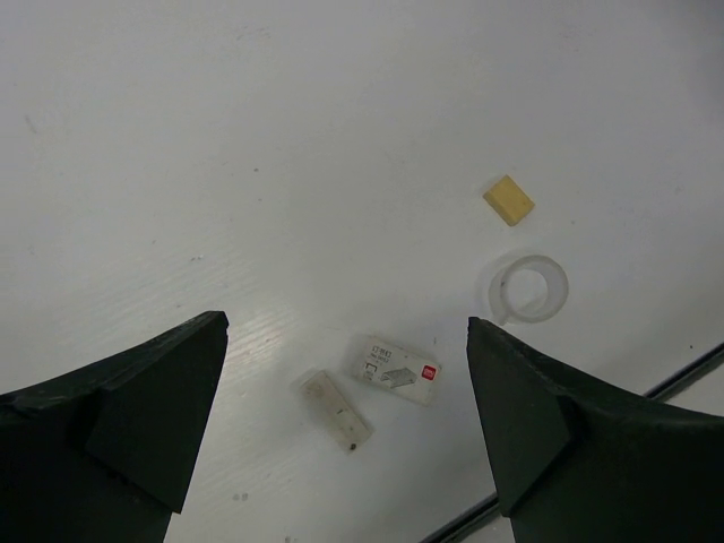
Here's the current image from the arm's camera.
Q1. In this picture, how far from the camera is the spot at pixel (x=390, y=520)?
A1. Depth: 11.4 in.

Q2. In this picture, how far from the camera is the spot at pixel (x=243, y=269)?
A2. Depth: 12.1 in.

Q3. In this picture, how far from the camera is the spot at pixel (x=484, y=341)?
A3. Depth: 5.0 in.

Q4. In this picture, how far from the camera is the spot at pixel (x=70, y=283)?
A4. Depth: 11.5 in.

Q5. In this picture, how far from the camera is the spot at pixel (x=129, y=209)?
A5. Depth: 12.0 in.

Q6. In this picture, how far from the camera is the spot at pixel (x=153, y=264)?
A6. Depth: 11.9 in.

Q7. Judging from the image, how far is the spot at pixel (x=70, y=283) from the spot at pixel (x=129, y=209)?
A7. Approximately 2.4 in.

